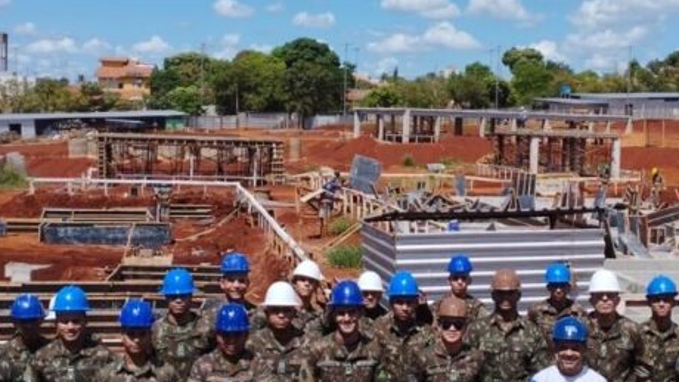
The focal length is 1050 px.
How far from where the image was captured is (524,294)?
43.6 ft

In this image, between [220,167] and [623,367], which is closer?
[623,367]

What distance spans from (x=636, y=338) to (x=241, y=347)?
8.67 ft

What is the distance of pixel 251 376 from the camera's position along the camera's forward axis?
634cm

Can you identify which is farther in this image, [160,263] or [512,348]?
[160,263]

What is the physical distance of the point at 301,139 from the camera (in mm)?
66227

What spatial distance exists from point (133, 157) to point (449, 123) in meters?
28.7

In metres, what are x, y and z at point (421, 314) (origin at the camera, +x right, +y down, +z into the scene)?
(0.61, 0.93, 7.77)

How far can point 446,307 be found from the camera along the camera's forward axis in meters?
6.45

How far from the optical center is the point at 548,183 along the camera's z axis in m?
30.8

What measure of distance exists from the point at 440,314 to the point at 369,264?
769 cm

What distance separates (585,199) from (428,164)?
23.8m

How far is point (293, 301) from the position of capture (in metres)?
6.60

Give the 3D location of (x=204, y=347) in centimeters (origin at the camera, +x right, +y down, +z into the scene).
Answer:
(-95, 111, 755)

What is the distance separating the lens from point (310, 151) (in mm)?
59228

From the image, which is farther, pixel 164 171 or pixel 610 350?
pixel 164 171

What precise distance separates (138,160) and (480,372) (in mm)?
37768

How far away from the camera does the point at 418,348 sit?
6.64 meters

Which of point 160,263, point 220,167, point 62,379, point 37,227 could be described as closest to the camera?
point 62,379

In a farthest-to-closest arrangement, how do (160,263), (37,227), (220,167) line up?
(220,167)
(37,227)
(160,263)

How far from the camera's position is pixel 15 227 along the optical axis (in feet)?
94.5

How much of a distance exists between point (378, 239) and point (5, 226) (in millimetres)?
17619

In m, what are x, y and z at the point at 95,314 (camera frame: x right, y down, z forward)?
(-2.97, 1.52, 13.15)
